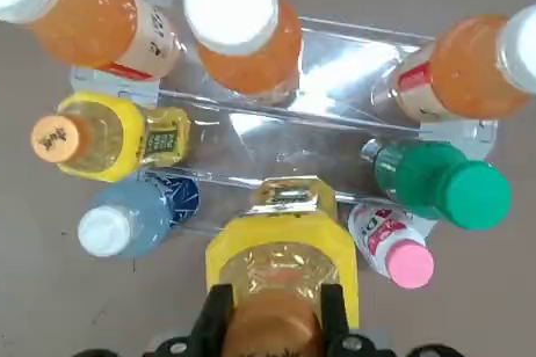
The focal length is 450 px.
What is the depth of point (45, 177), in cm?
57.3
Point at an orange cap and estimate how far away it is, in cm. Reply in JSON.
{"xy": [56, 138], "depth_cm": 26.4}
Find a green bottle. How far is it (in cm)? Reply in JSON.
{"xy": [427, 177], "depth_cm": 33.7}
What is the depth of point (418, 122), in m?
0.38
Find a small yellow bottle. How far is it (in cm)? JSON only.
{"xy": [100, 137], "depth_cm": 28.6}
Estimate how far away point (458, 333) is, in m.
0.59
